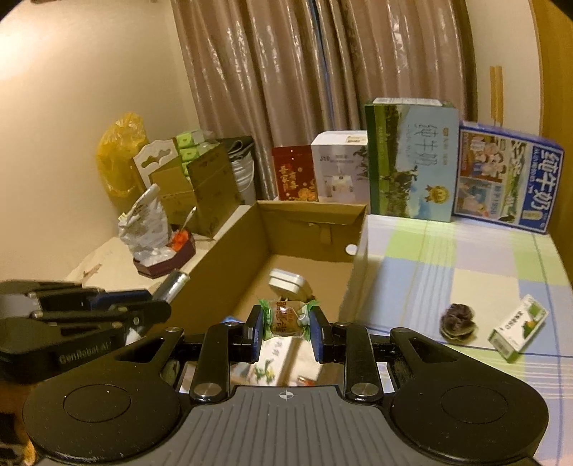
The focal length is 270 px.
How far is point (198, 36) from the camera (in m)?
1.368
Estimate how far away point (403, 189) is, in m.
0.559
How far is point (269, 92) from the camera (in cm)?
142.6
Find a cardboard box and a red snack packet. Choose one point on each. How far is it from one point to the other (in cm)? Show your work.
Cardboard box: at (211, 190), depth ≈ 130.4 cm
Red snack packet: at (293, 161), depth ≈ 64.9 cm
Offset in the image plane ≈ 40.2 cm
Depth offset = 130.4 − 64.9 = 65.5 cm
Distance = √(offset in the image plane² + depth offset²) = √(40.2² + 65.5²) = 76.9 cm
